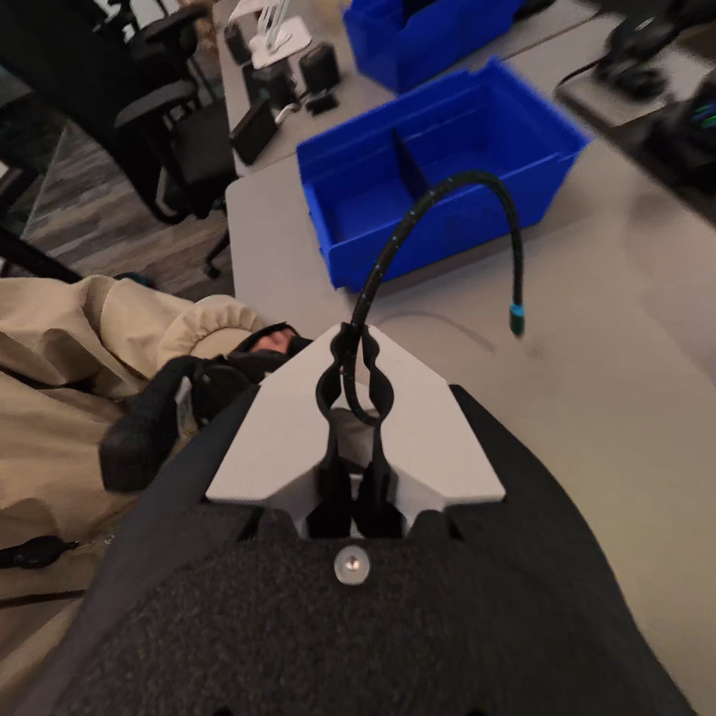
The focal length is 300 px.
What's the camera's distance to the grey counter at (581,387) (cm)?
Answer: It's about 30.3 centimeters away.
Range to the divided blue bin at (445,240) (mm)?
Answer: Close to 369 millimeters.
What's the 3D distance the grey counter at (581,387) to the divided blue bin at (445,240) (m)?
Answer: roughly 0.220 meters
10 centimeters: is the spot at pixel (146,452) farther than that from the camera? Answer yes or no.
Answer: yes
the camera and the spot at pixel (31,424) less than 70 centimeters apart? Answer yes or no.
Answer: yes
